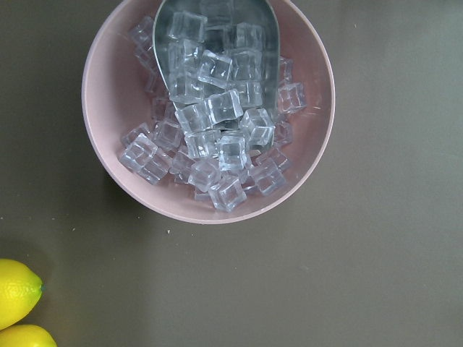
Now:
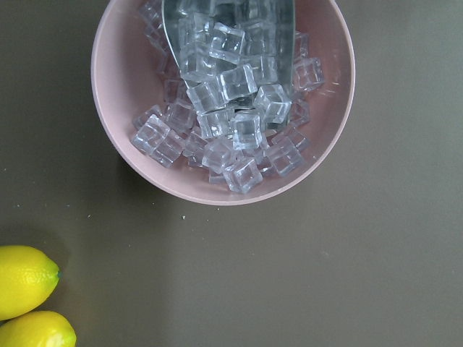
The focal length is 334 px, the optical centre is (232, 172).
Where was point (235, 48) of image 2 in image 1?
[223, 74]
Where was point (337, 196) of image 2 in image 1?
[317, 213]
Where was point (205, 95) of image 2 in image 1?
[192, 117]
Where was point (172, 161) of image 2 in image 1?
[159, 178]
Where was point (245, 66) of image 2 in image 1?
[232, 92]
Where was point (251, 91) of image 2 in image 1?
[237, 115]
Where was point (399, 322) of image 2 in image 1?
[375, 334]
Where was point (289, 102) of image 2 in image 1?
[273, 126]
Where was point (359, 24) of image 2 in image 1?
[341, 49]
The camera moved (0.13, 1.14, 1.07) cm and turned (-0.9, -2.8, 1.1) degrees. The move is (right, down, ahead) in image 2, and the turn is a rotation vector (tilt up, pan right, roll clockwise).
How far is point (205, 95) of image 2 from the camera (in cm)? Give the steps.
Same point in image 1: (192, 117)
Lens distortion: small
Corrected for the turn = (192, 117) rotated by (0.9, 2.8, -1.1) degrees = (207, 112)
Parallax in y = 112 − 95 = 17 px
Pixels from centre = 112 − 172 = -60 px
Depth = (focal length × move down − pixels from centre × move ahead) / parallax = (334 × 1.14 − (-60) × 1.07) / 17 = (380.76 − (-64.2)) / 17 = 444.96 / 17 = 26.2 cm
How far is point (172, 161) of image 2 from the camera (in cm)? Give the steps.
Same point in image 1: (159, 178)
Lens distortion: small
Corrected for the turn = (159, 178) rotated by (0.9, 2.8, -1.1) degrees = (176, 174)
Parallax in y = 174 − 161 = 13 px
Pixels from centre = 174 − 172 = 2 px
Depth = (focal length × move down − pixels from centre × move ahead) / parallax = (334 × 1.14 − 2 × 1.07) / 13 = (380.76 − 2.14) / 13 = 378.62 / 13 = 29.1 cm
